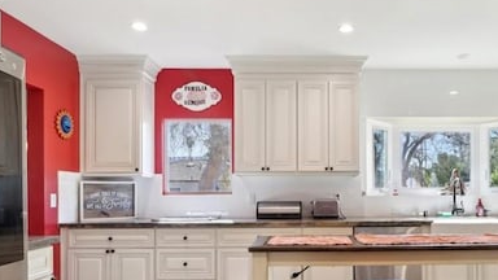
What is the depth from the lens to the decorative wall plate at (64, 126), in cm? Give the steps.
Edges: (64, 109), (64, 139)
Actual size across the line of sight ≈ 25.1 cm
Apparent size = 139 − 109 = 30 px
Focal length ≈ 410 px
Depth = focal length × actual size ÷ apparent size = 410 × 25.1 ÷ 30 = 343.0 cm
